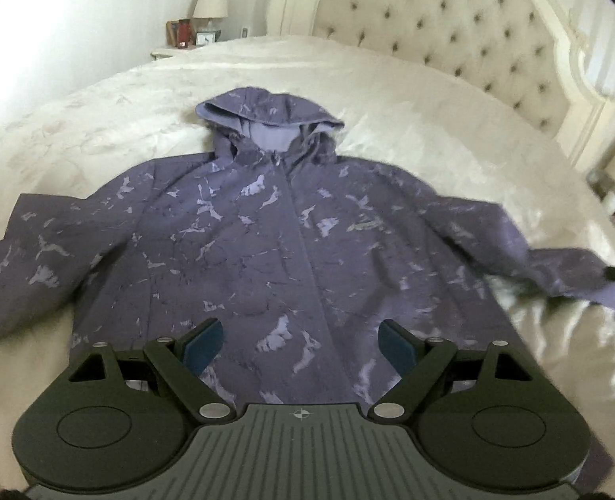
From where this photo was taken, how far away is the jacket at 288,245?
I'd estimate 30.6 cm.
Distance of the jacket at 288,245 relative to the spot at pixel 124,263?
About 16.6 cm.
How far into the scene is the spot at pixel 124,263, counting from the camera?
23.3 cm, roughly.
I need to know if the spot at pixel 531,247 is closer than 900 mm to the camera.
yes
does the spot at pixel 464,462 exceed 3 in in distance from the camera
no
